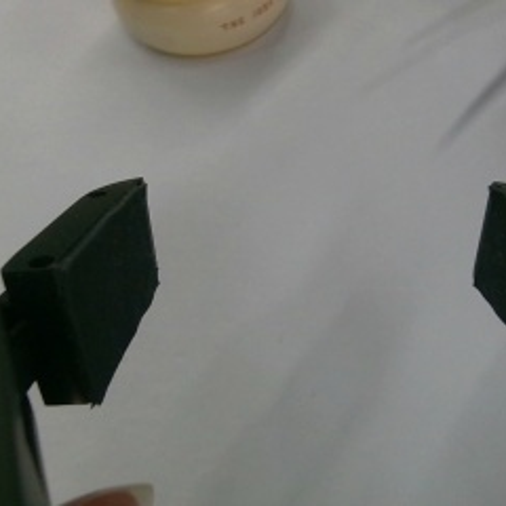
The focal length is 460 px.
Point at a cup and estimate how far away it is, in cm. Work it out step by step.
Pixel: (203, 20)
Edges: (125, 28), (268, 28)
Size in the image = 268 - 125 = 143 px
True size ≈ 7.6 cm
Distance = focal length × true size / size in the image = 460 × 7.6 / 143 = 24.4 cm
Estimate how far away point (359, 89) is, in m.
0.233
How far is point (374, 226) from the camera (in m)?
0.196
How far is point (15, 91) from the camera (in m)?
0.252
